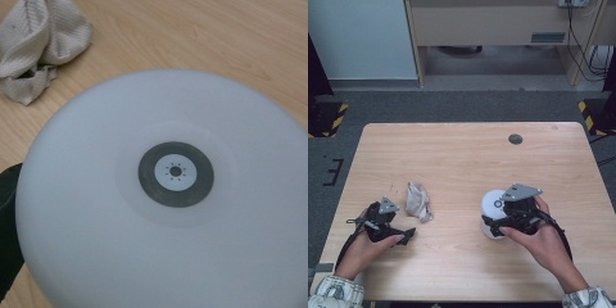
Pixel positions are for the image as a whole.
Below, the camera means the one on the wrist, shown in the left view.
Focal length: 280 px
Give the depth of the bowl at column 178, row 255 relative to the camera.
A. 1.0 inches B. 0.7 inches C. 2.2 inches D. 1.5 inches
C

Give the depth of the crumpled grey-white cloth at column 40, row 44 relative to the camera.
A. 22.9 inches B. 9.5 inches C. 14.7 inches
B

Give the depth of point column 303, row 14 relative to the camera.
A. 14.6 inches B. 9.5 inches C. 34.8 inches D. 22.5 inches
A

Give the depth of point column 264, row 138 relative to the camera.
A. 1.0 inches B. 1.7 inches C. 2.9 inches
C

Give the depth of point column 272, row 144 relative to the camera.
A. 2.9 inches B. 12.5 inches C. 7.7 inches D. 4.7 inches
A

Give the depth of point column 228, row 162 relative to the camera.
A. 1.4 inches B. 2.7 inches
B

